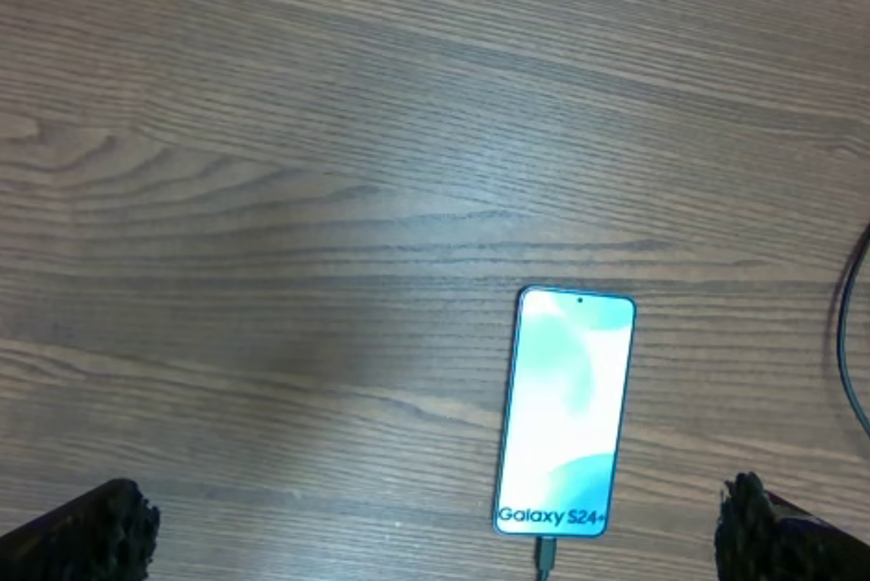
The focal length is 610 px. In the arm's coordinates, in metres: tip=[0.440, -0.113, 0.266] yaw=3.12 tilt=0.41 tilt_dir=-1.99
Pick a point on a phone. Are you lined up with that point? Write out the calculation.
Phone: pixel (575, 325)
Going straight down, the gripper lands at: (364, 320)
Offset right in the image ≈ 0.129 m
Offset up in the image ≈ -0.003 m
Image right, in the arm's axes = (cos(yaw), sin(yaw)) = (cos(3.12), sin(3.12)) = (-1.000, 0.022)
Image up, in the arm's axes = (-sin(yaw), cos(yaw)) = (-0.022, -1.000)
Move = offset right · image right + offset up · image up = 0.129 · (-1.000, 0.022) + (-0.003) · (-0.022, -1.000) = (-0.129, 0.006) m
Target = tip + move = (0.440, -0.113) + (-0.129, 0.006) = (0.311, -0.107) m
Length of the move = √((-0.129)² + 0.006²) = 0.129 m
Lined up (within 0.02 m)? 0.129 ≥ 0.02, so no
